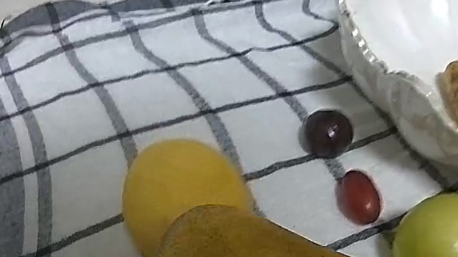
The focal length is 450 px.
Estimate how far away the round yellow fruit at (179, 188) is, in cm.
18.6
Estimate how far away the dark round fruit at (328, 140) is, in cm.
24.8
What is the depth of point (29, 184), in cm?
22.6
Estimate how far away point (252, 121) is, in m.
0.278
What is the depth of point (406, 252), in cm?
18.6
